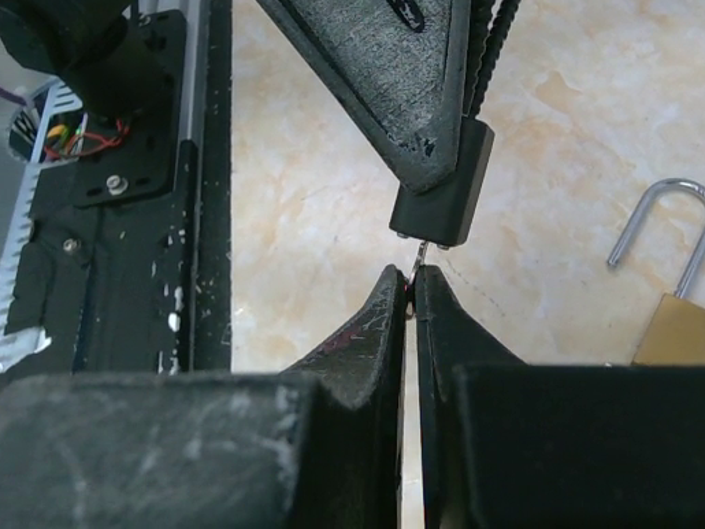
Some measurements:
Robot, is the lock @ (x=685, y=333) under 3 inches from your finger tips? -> no
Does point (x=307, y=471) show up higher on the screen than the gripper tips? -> no
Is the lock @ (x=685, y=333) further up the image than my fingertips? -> no
